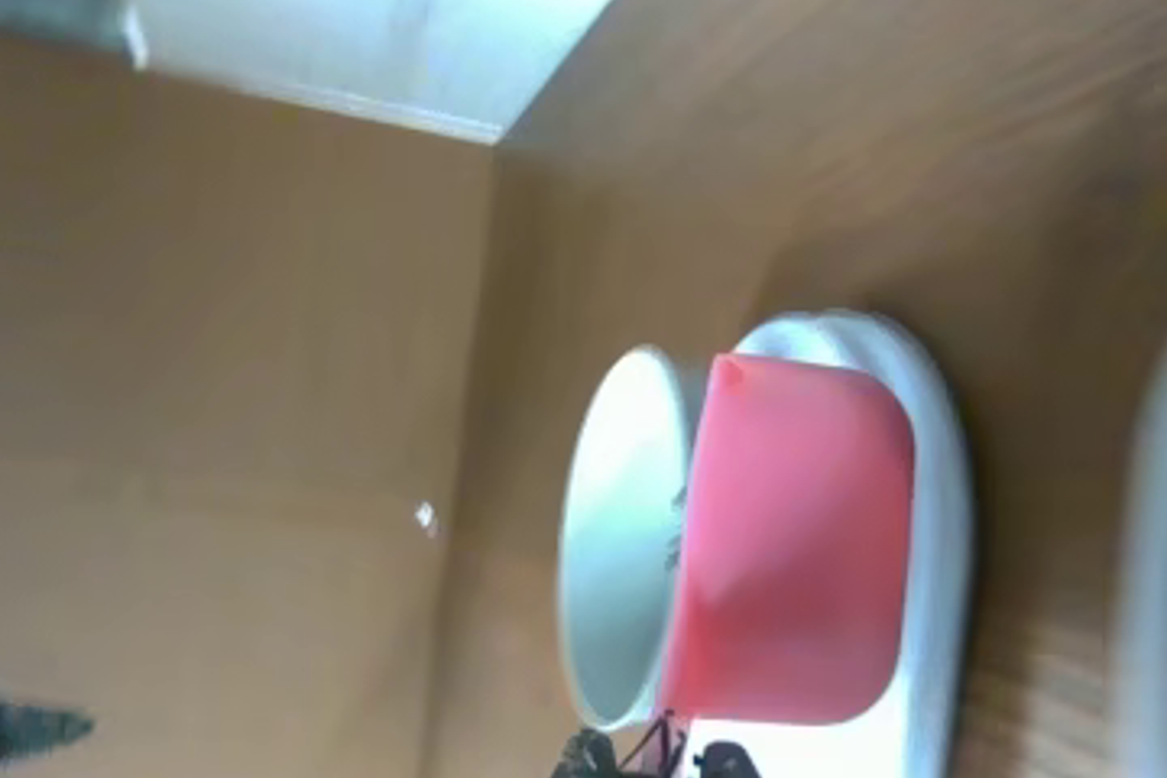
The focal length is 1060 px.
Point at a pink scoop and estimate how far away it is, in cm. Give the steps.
Location: (786, 640)
Edge pixels: (773, 720), (821, 367)
Size in the image = √((821 − 773)² + (720 − 367)²) = 356 px
True size ≈ 4.0 cm
Distance = focal length × true size ÷ size in the image = 1060 × 4.0 ÷ 356 = 11.9 cm
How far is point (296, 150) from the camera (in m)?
1.099
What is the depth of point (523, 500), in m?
0.827
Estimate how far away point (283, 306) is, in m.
1.087
